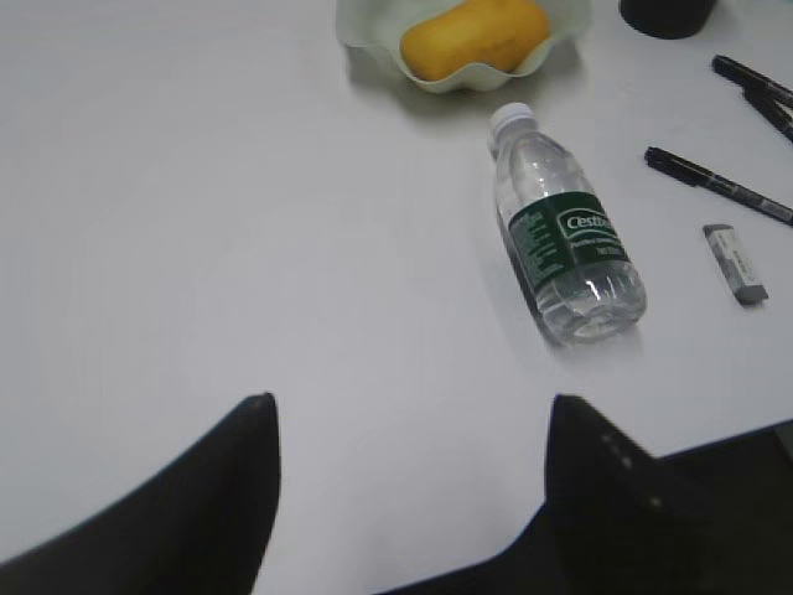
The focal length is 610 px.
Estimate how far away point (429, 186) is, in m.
0.44
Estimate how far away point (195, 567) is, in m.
0.08
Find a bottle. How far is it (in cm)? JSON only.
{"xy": [579, 273], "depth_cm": 34.2}
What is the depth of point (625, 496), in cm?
8.2
